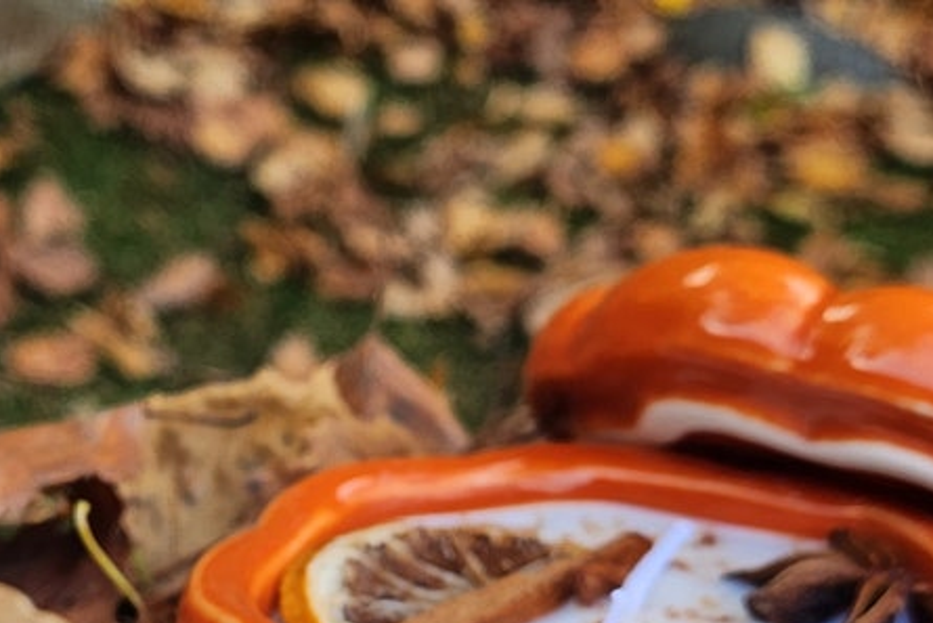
Estimate the distance between the camera and the cinnamon stick at [487, 611].
Options: 0.300 metres | 0.145 metres | 0.209 metres | 0.433 metres
Answer: 0.300 metres
The dried orange slice at [391, 582] or the dried maple leaf at [196, 452], farther from camera?
Options: the dried maple leaf | the dried orange slice
Answer: the dried maple leaf
